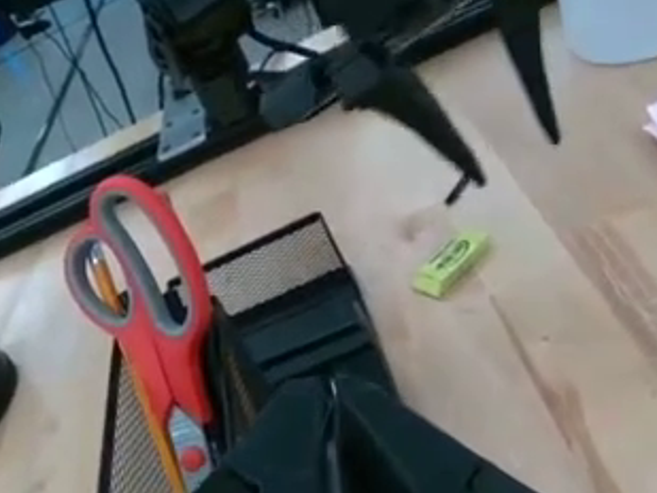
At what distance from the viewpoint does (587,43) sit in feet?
1.621

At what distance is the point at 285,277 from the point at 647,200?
0.199 metres

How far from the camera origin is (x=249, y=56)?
25.08 inches

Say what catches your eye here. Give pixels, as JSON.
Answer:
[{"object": "red-handled scissors", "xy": [149, 304]}]

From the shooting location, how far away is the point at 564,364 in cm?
32.1

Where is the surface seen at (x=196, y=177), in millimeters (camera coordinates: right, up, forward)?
(-121, 62, 617)

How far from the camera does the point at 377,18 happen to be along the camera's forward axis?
312mm

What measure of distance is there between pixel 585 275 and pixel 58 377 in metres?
0.345

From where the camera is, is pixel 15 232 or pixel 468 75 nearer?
pixel 468 75

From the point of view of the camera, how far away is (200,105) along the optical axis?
2.229 ft

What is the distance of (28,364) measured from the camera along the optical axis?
49.3 centimetres

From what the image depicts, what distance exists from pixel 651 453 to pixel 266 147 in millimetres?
410

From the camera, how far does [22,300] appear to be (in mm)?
571

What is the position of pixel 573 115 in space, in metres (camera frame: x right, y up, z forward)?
(0.155, 0.083, 0.465)

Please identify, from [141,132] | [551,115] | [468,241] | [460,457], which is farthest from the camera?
[141,132]

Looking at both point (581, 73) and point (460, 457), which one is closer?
point (460, 457)

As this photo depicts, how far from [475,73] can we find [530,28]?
0.820 feet

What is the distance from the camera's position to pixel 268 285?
414 millimetres
